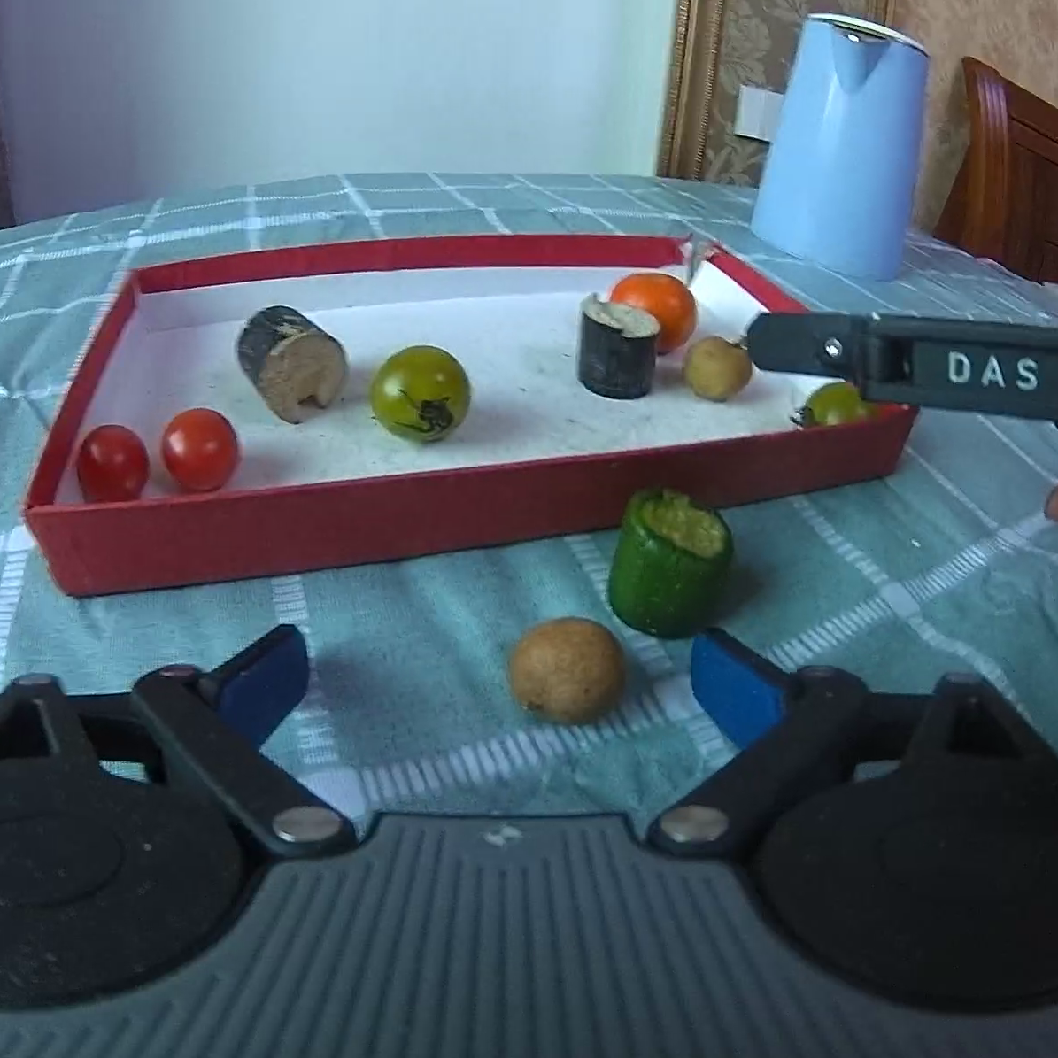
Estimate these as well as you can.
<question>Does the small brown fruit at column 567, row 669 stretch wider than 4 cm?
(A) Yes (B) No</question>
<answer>B</answer>
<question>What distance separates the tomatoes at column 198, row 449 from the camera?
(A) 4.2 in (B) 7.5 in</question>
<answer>B</answer>
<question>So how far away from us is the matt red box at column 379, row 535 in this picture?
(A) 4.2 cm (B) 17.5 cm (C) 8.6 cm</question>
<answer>B</answer>
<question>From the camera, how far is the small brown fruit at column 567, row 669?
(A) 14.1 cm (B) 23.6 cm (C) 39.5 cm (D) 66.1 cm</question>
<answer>A</answer>
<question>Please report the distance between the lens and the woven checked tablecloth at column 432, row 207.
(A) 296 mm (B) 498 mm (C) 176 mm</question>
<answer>B</answer>
